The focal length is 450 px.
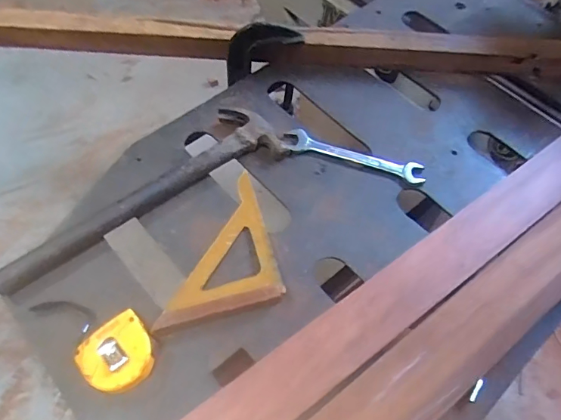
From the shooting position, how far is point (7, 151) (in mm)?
1571

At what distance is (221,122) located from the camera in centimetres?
61.6

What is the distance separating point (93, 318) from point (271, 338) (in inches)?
7.54

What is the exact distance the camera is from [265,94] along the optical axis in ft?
2.148

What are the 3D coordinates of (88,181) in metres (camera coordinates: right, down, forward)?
(-0.643, -0.095, 1.524)

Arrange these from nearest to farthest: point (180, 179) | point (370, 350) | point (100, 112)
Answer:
point (370, 350)
point (180, 179)
point (100, 112)

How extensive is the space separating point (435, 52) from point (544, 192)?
0.254 meters

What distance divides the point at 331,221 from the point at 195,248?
166 millimetres

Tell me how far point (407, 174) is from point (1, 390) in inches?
47.83

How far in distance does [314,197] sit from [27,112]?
1.450 metres

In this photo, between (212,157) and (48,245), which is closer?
(48,245)

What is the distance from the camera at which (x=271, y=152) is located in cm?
59.0

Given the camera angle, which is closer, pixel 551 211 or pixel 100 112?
pixel 551 211

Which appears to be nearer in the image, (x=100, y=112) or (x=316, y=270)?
(x=316, y=270)

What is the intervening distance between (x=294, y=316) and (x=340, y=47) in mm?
393

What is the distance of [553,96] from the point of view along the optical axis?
69.6cm

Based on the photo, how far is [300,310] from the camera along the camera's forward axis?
1.644ft

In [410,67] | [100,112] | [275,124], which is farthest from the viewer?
[100,112]

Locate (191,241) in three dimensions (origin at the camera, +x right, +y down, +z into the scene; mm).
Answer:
(-103, 37, 529)

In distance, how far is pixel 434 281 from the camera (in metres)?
0.477

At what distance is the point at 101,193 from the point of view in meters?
0.566

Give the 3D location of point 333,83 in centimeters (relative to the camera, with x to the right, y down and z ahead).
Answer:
(7.8, -18.8, 67.4)

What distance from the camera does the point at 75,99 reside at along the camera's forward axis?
64.66 inches
